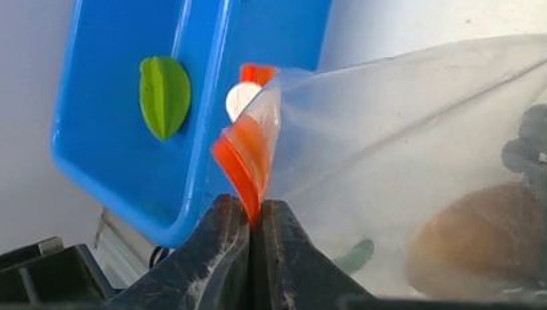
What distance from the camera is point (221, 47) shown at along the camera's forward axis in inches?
15.95

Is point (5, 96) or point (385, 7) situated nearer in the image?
point (385, 7)

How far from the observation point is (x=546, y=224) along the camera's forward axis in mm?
336

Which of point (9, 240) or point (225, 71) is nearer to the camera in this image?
point (225, 71)

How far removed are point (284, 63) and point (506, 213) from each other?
0.202m

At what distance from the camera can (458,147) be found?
14.80 inches

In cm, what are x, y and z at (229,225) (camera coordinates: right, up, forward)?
(-0.9, -1.4, 11.7)

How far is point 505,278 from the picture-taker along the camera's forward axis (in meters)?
0.343

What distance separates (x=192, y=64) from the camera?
655 millimetres

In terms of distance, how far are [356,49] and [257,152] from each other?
35.1 cm

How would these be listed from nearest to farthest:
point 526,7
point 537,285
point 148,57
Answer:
1. point 537,285
2. point 526,7
3. point 148,57

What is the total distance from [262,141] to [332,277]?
0.190 ft

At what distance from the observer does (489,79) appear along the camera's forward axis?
37.5 centimetres

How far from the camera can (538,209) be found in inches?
13.37

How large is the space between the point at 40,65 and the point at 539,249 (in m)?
0.585

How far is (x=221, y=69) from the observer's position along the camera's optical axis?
1.336 ft

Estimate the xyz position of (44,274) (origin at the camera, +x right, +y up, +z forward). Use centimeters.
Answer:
(-8.9, -4.6, 22.1)

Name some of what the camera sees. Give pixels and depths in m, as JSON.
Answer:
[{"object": "bag", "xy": [447, 124], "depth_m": 0.383}, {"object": "red zipper", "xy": [248, 157], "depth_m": 0.138}, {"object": "orange-red fruit", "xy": [489, 237], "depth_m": 0.353}]
